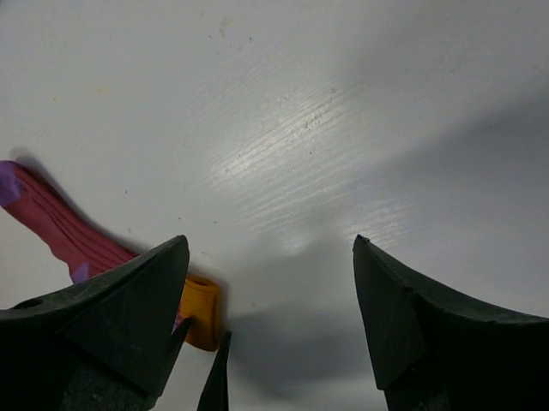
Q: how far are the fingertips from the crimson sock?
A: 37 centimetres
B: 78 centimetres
A: 37 centimetres
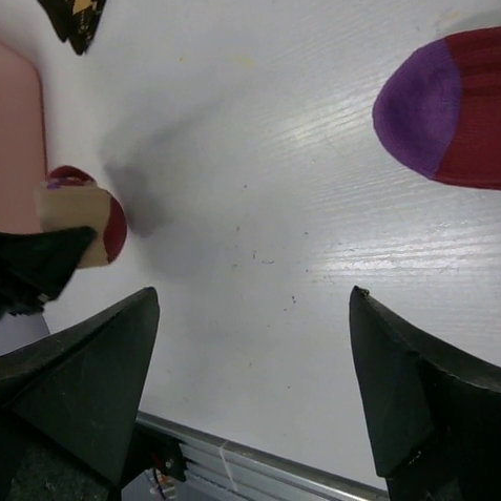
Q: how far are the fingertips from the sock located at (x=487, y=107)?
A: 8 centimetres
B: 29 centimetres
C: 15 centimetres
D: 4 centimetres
C: 15 centimetres
